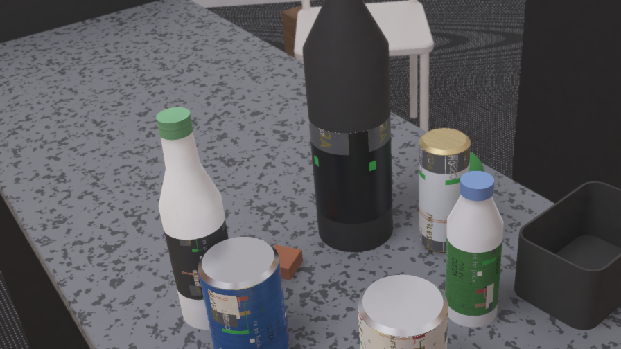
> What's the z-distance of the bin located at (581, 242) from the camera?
About 832 mm.
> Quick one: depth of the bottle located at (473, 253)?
I'd say 690 mm.
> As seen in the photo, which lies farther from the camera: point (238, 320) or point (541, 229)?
The more distant is point (541, 229).
